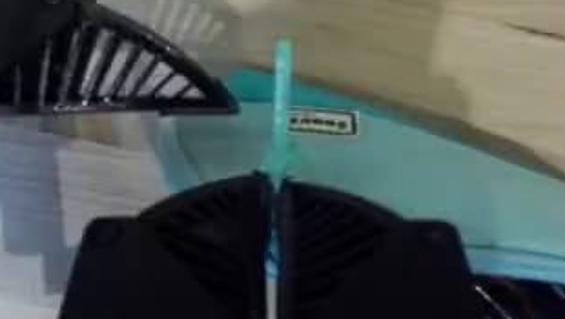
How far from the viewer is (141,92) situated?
0.700 ft

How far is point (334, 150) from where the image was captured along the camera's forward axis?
236mm

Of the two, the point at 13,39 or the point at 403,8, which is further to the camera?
the point at 403,8

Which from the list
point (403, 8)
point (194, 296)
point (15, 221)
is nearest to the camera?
point (194, 296)

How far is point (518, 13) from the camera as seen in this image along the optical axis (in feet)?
0.932

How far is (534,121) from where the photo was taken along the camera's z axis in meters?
0.297

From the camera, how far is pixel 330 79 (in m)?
0.295

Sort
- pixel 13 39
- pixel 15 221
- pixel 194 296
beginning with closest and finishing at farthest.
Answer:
1. pixel 194 296
2. pixel 13 39
3. pixel 15 221

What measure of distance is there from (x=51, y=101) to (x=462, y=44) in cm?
17.5

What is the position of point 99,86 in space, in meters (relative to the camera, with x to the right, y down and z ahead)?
(-0.056, -0.022, 0.202)

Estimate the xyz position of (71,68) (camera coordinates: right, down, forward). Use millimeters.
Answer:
(-63, -27, 197)

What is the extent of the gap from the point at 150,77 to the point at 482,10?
15.1 centimetres

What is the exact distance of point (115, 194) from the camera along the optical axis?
31.5 centimetres

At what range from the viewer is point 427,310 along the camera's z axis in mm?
125

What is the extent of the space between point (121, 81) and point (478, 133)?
0.167 meters

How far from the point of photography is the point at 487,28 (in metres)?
0.286

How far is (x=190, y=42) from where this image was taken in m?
0.293

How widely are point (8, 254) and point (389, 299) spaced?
0.254 metres

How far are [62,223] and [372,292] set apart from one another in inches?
8.98

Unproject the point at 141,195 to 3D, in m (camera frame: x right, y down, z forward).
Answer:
(-0.067, 0.017, 0.315)

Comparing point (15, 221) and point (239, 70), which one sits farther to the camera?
point (15, 221)

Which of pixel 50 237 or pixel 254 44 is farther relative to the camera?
pixel 50 237

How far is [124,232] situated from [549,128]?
0.720 feet
